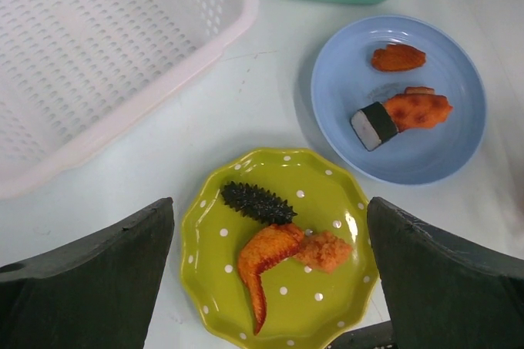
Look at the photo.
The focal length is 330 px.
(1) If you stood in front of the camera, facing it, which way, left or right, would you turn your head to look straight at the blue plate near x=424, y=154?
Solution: Left
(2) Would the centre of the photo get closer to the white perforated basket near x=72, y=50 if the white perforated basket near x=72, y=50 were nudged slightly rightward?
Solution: Yes
